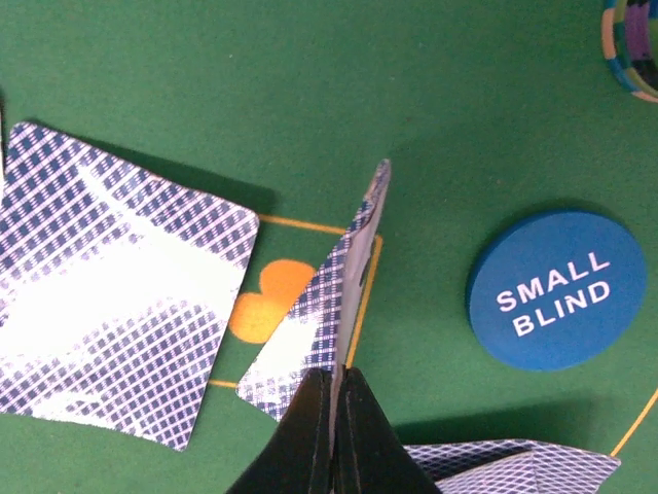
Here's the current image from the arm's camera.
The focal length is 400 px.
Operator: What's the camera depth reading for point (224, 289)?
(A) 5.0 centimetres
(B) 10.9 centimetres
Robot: B
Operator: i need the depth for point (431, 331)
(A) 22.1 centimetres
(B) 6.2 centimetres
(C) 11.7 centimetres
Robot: C
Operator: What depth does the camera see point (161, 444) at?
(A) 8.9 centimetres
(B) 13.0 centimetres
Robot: B
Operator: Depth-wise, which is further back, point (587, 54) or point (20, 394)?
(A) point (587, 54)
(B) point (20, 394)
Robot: B
